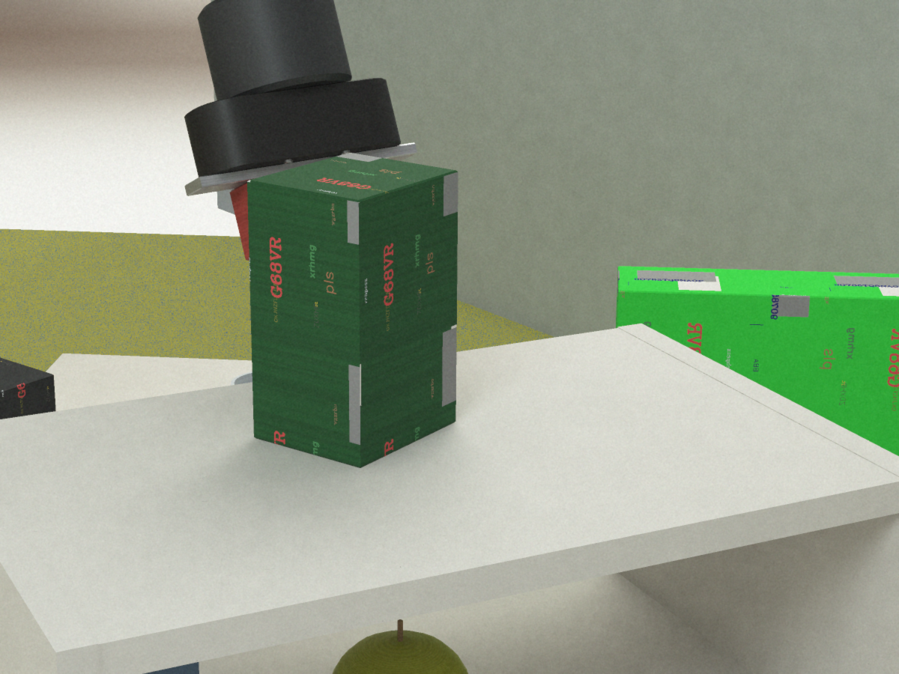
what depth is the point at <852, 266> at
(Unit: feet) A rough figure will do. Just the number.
14
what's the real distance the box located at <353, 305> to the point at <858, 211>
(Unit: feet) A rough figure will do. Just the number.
11
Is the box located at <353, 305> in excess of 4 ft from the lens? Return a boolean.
False
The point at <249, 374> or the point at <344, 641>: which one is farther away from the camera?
point at <249, 374>
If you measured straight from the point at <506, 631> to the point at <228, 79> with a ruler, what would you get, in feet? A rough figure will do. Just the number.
1
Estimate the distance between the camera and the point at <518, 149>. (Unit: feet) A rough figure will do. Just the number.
17
